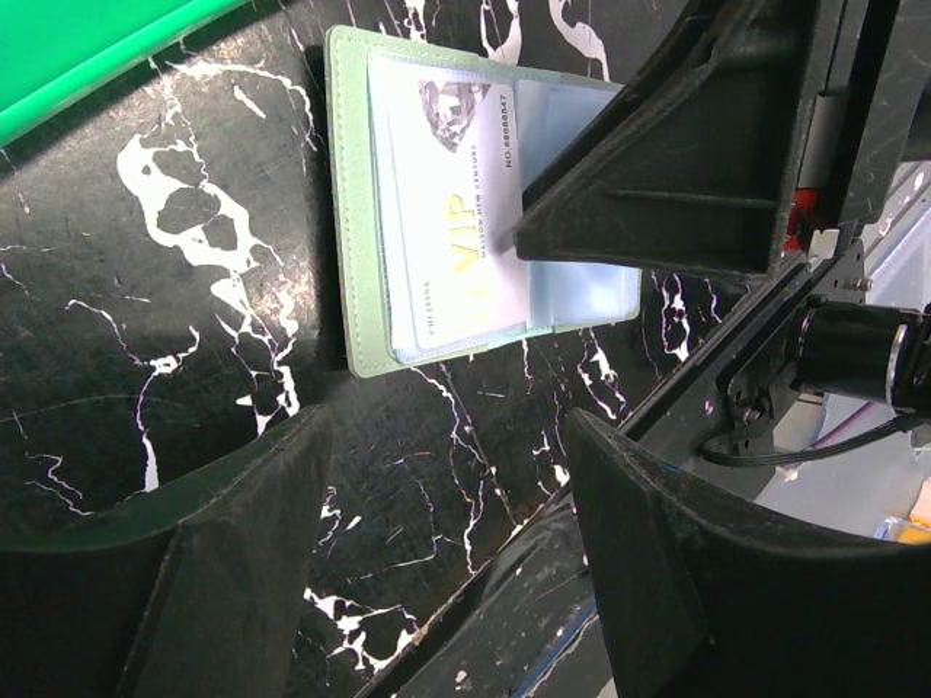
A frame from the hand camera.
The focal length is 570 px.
(1) Depth reading at the card holder seen at (573, 297)? Roughly is fine. Tell me briefly.
Solution: Approximately 241 millimeters.
(2) The card holder seen at (573, 297) and the pale vip card seen at (454, 134): distance? Roughly is fine. Answer in a sentence.
Solution: The distance is about 86 millimeters.
(3) Please, the length of the pale vip card seen at (454, 134)? Roughly is fine. Tell me briefly.
Solution: close to 90 millimeters
